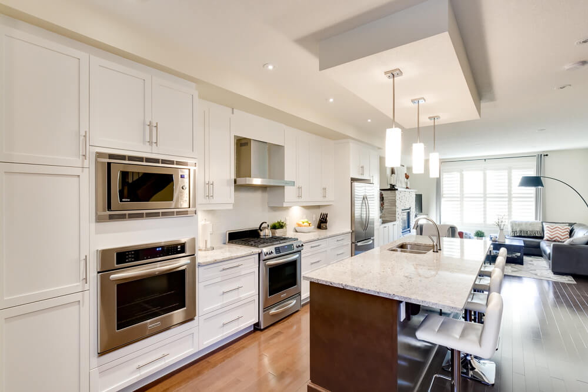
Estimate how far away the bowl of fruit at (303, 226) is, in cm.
450.0
